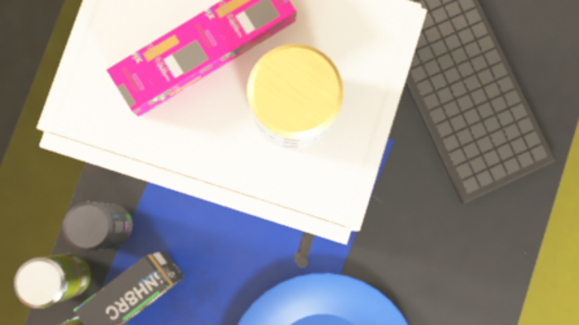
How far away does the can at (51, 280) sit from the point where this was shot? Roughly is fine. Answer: 93 cm.
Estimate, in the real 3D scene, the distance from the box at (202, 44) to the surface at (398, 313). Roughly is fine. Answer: 47 cm.
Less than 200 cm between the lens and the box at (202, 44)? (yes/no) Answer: Yes.
